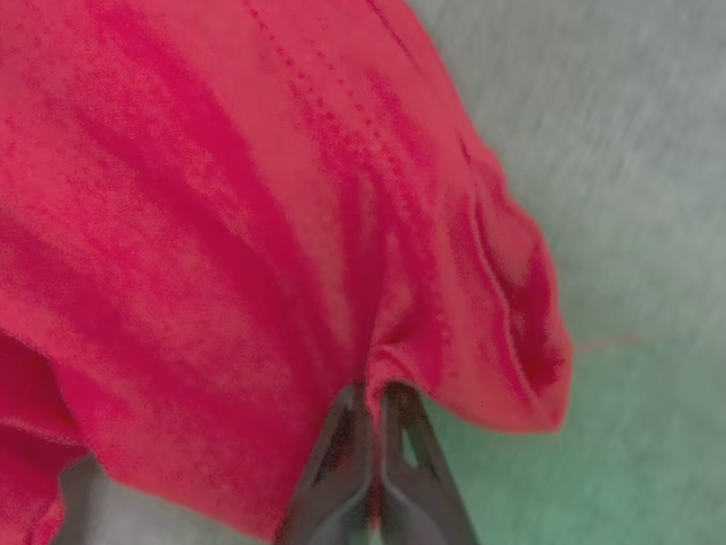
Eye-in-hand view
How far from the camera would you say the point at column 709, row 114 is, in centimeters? It's 11 cm away.
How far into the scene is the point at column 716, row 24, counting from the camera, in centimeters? Maybe 12 cm.
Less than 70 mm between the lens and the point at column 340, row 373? no
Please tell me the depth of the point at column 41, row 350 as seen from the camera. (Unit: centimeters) It's about 10 cm away.
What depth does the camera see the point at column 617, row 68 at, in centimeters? Looks like 12 cm.
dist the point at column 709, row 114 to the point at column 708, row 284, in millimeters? About 35 mm.
